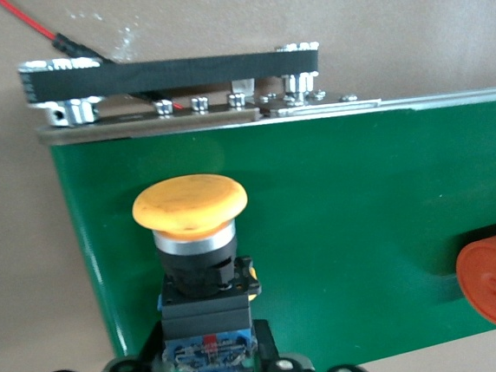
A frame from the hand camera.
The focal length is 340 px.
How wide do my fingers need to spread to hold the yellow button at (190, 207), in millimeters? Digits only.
38
